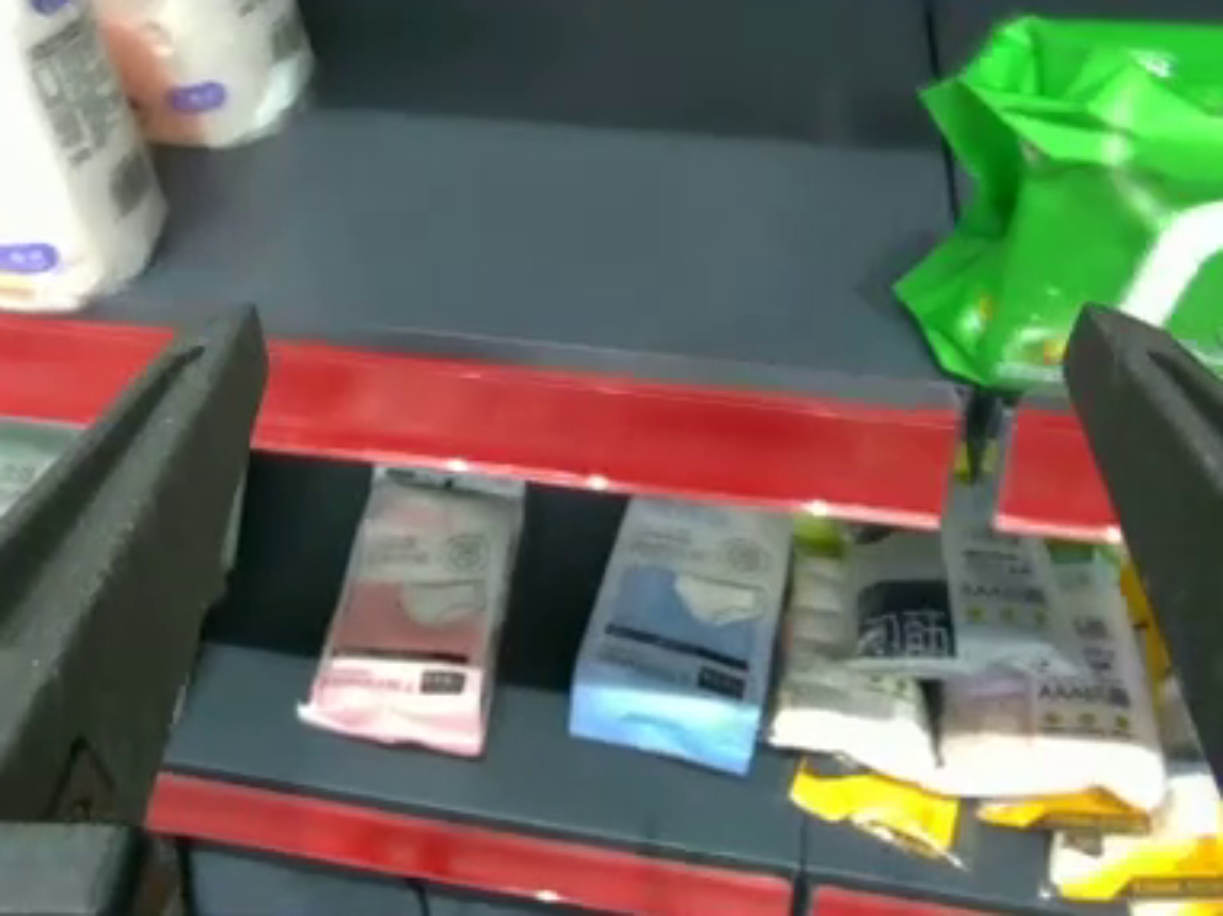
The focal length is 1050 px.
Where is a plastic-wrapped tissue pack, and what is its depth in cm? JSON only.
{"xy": [408, 664], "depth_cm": 67.6}
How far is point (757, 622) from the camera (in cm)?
67.5
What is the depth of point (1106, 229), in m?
0.254
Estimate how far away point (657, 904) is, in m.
0.629
